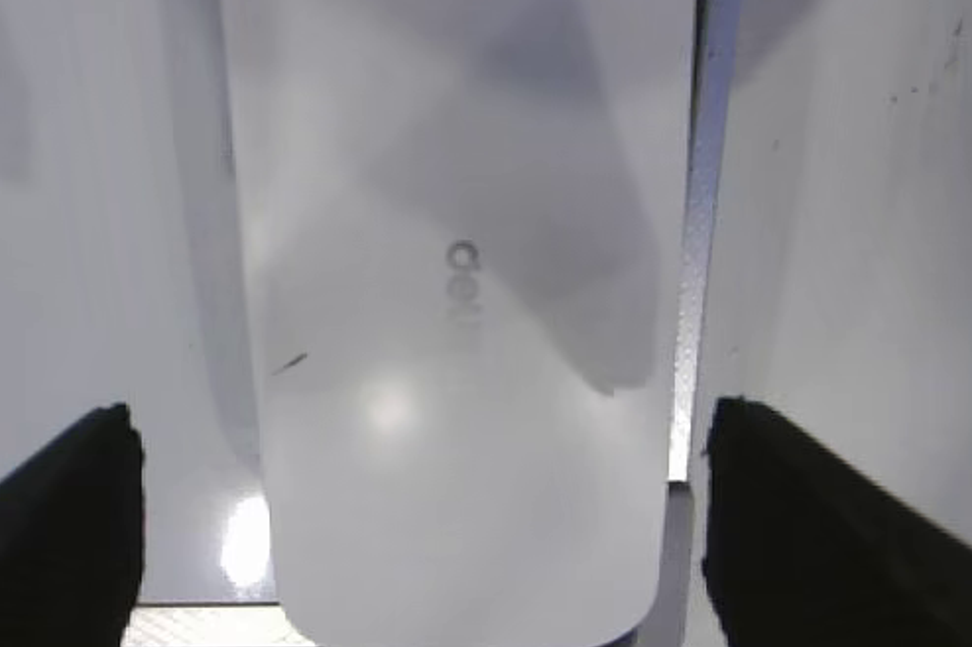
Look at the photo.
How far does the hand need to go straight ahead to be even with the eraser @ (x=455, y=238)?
Approximately 2.9 centimeters.
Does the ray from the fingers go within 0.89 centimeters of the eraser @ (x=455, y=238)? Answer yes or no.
No.
